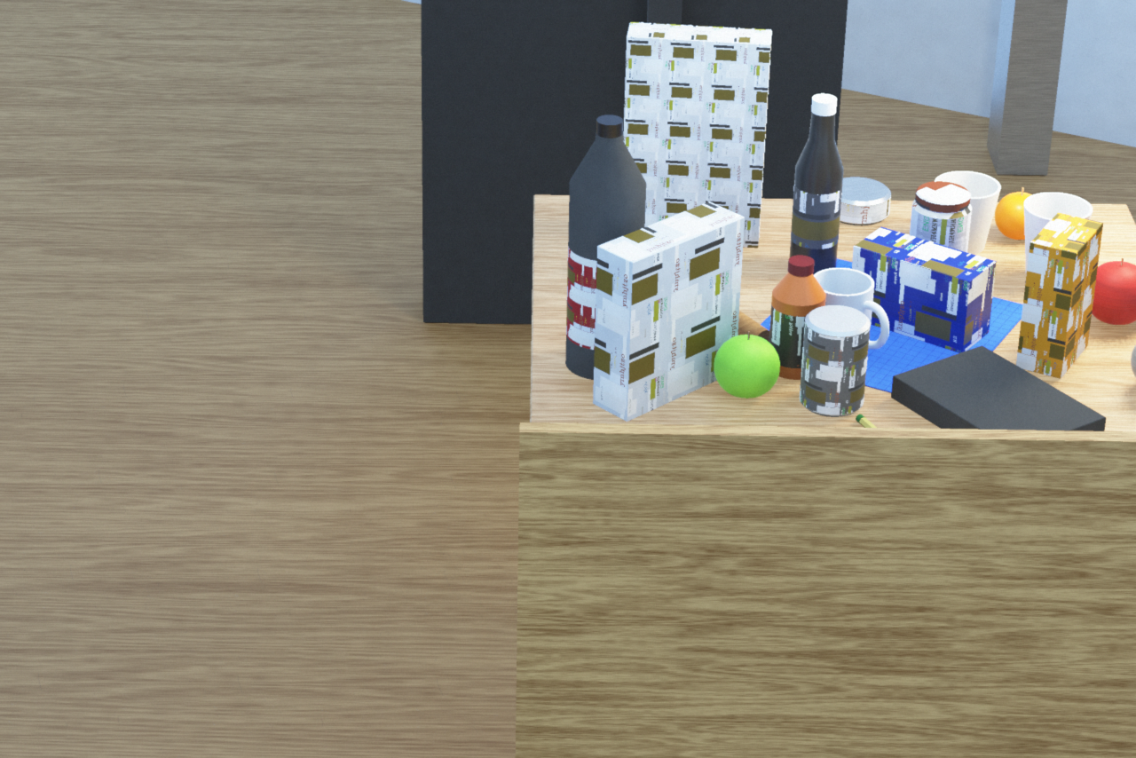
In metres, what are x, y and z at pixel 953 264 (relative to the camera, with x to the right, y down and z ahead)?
(0.460, -0.136, 3.164)

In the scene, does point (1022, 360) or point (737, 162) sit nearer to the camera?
point (1022, 360)

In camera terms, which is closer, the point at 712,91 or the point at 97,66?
the point at 712,91

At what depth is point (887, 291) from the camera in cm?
320.2

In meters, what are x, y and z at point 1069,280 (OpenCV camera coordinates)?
(0.580, -0.114, 3.067)

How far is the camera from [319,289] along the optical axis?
5.036 meters

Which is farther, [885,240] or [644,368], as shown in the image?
[885,240]

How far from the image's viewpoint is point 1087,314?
3.164m

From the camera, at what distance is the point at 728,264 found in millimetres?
3040

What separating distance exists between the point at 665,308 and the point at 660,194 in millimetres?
439

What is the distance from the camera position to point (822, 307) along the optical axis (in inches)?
119.53

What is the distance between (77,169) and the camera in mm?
5498

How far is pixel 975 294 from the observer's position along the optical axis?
10.344ft

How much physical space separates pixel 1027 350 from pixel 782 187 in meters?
1.695

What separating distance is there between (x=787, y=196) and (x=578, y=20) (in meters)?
0.508

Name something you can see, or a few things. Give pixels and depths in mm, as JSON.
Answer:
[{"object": "box", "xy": [990, 396], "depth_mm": 3026}]

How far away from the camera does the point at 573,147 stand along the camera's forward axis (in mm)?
4752

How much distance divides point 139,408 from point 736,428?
212.8 centimetres
